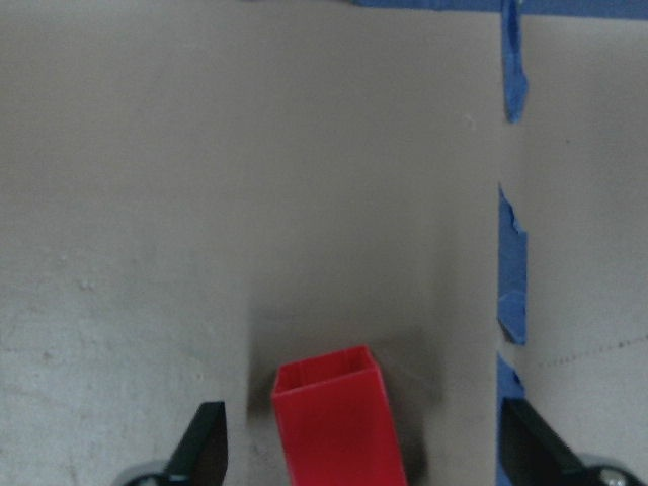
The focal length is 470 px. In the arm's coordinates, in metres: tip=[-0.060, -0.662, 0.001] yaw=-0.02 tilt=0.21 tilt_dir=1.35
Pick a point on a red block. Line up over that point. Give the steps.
Red block: pixel (329, 397)
Spot straight below the gripper: (360, 412)
Gap right in the picture ≈ -0.012 m
Gap up in the picture ≈ 0.013 m
Picture right, in the arm's axes = (cos(yaw), sin(yaw)) = (cos(-0.02), sin(-0.02)) = (1.000, -0.020)
Picture up, in the arm's axes = (-sin(yaw), cos(yaw)) = (0.020, 1.000)
Move = gap right × picture right + gap up × picture up = -0.012 × (1.000, -0.020) + 0.013 × (0.020, 1.000) = (-0.012, 0.013) m
New position = tip + move = (-0.060, -0.662) + (-0.012, 0.013) = (-0.072, -0.649) m
Length of the move = √((-0.012)² + 0.013²) = 0.018 m
Lined up already (within 0.02 m)? 0.018 < 0.02, so yes
